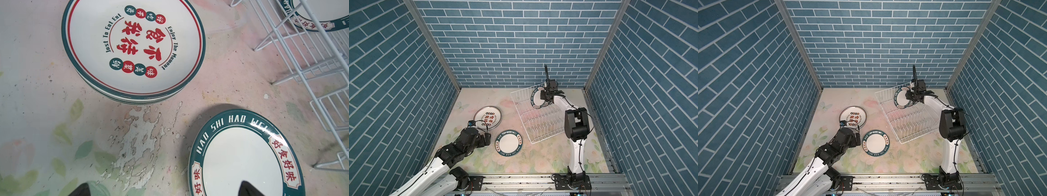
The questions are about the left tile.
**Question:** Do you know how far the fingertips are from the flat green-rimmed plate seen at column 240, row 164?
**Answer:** 0.194 meters

